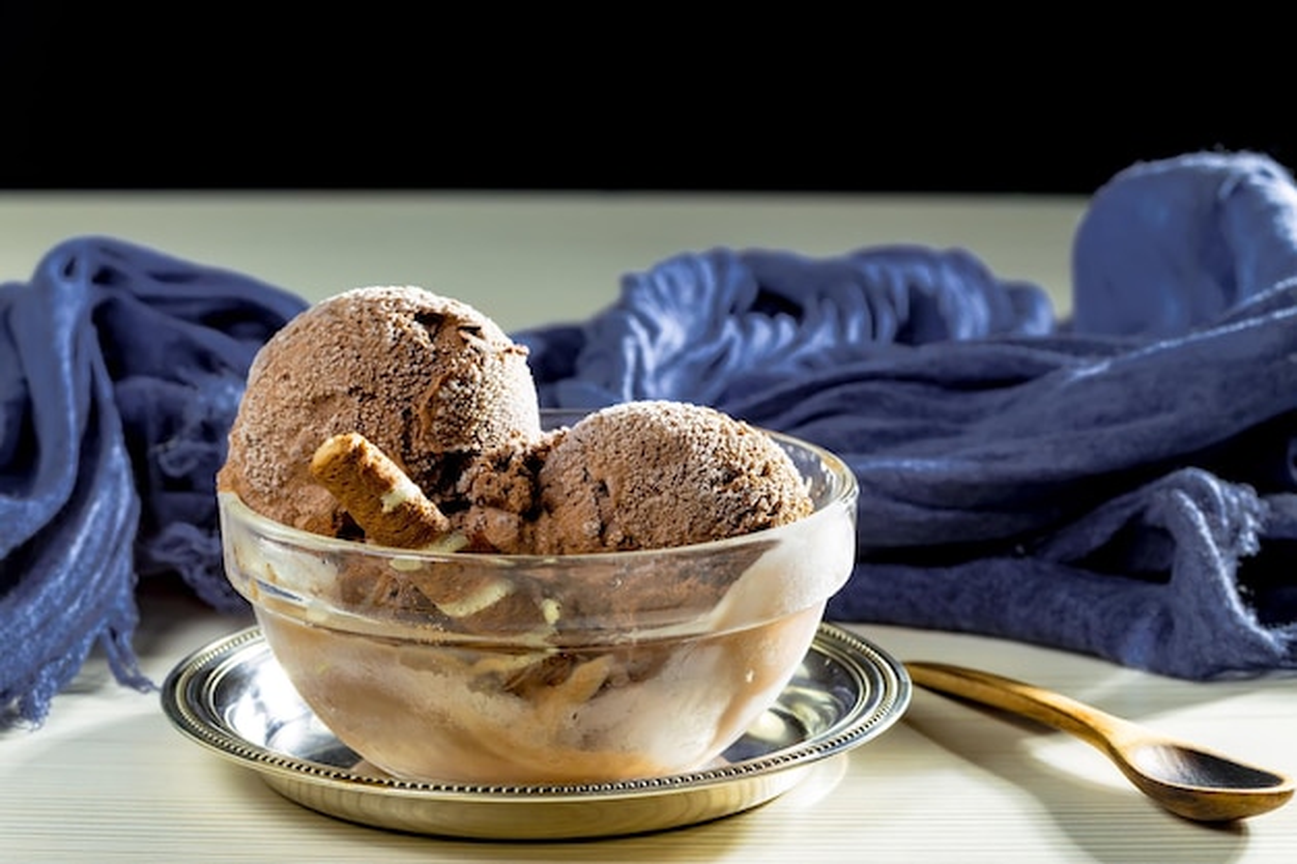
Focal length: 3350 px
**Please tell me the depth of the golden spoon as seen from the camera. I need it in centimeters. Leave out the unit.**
66.3

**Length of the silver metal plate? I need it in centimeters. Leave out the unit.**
13.9

